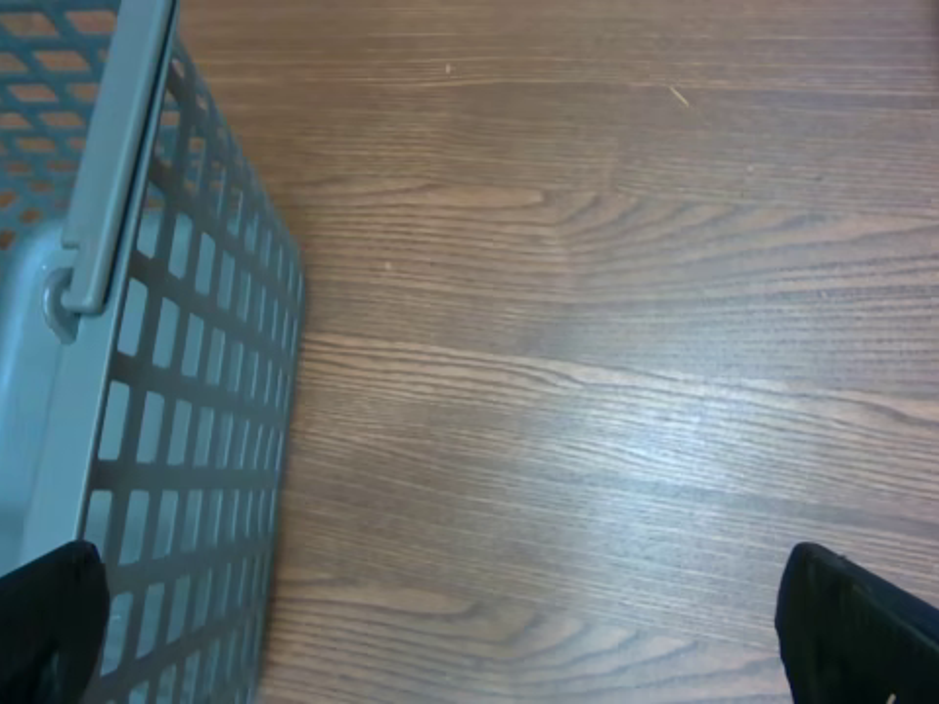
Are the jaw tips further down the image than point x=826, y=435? yes
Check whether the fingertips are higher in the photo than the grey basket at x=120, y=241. no
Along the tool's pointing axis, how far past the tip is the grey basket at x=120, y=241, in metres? approximately 0.116 m
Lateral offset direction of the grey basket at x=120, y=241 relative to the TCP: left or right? left
